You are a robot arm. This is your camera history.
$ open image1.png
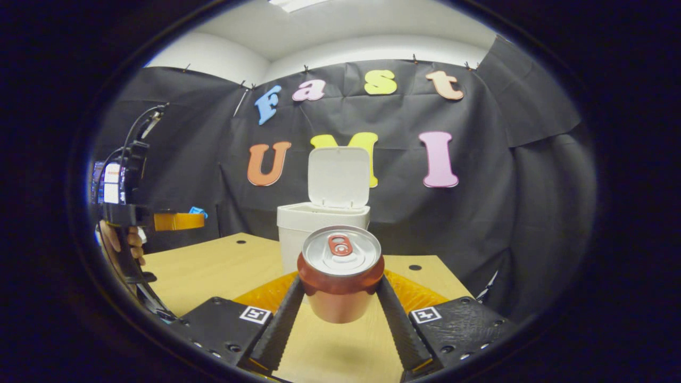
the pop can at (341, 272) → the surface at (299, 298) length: 1.8 inches.
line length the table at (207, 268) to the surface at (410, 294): 28.3 inches.
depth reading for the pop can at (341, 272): 3.9 inches.
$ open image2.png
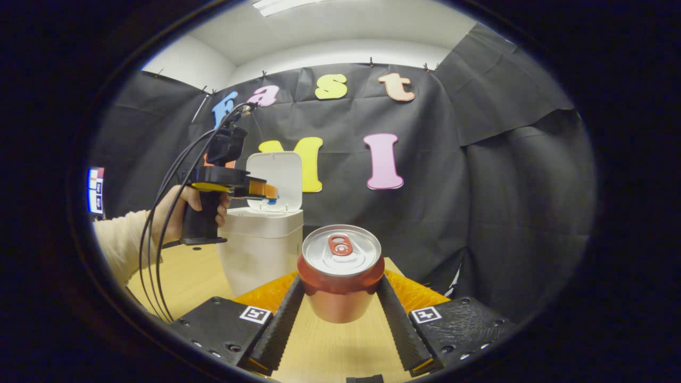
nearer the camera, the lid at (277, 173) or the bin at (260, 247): The bin.
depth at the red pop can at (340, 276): 3.9 inches.
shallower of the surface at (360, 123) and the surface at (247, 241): The surface at (247, 241).
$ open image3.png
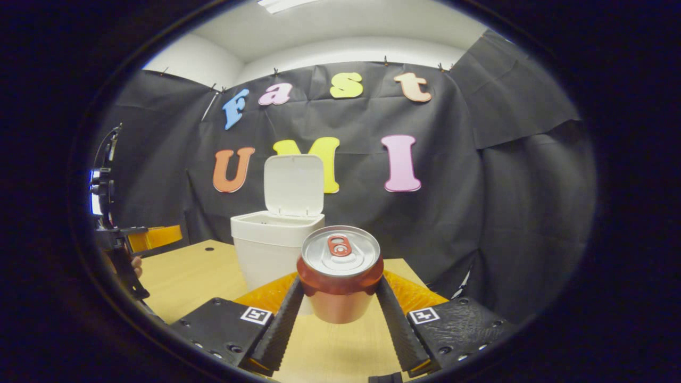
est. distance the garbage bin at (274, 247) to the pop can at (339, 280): 10.3 inches.
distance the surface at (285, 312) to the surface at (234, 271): 26.7 inches.
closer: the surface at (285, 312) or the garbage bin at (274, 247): The surface at (285, 312).
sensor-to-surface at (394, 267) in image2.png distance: 25.5 inches.
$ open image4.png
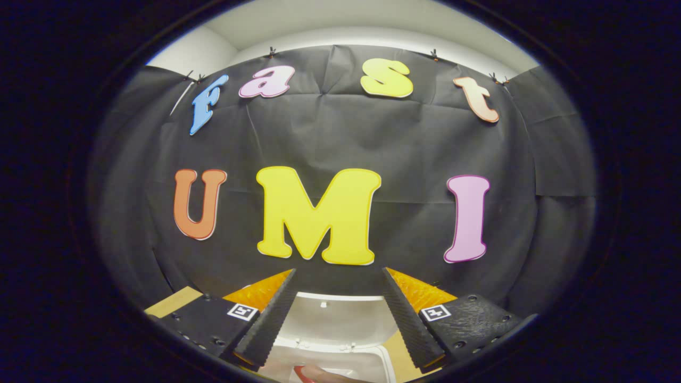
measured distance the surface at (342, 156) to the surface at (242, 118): 16.2 inches.
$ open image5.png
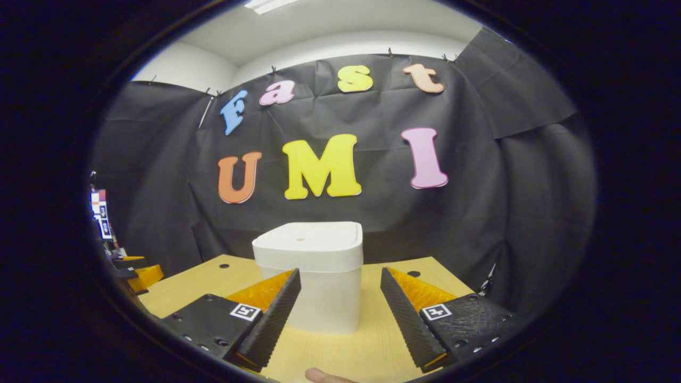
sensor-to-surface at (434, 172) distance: 24.6 inches.
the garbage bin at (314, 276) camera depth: 9.9 inches.
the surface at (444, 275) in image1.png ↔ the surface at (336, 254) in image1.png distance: 24.4 inches.
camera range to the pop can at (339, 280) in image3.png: 3.9 inches.
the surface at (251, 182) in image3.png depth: 33.1 inches.
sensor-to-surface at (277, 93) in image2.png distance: 33.3 inches.
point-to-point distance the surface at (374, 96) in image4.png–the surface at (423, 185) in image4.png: 14.5 inches.
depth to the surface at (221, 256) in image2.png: 12.5 inches.
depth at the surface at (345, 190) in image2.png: 30.4 inches.
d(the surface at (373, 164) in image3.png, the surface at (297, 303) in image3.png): 28.8 inches.
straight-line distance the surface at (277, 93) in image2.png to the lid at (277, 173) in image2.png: 31.4 inches.
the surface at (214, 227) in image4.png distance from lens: 18.1 inches.
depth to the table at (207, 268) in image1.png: 17.6 inches.
